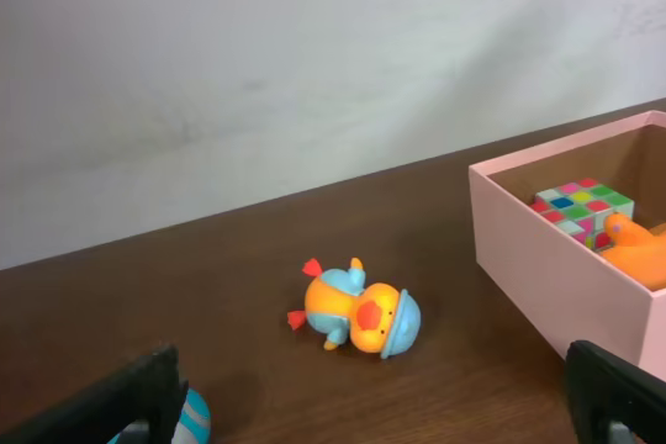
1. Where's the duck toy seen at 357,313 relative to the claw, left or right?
left
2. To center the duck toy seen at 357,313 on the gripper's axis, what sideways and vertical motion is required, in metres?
0.015 left / 0.120 down
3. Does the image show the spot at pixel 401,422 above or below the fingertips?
below
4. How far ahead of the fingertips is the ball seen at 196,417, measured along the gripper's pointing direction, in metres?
0.105
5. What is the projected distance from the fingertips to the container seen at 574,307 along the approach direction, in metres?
0.128
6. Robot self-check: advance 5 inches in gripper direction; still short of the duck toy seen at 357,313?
yes
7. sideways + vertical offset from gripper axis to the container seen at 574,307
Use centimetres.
12.2 right / 8.4 down
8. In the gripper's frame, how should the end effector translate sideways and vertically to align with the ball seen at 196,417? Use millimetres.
117 left / 155 down
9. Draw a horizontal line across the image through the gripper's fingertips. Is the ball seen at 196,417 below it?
yes
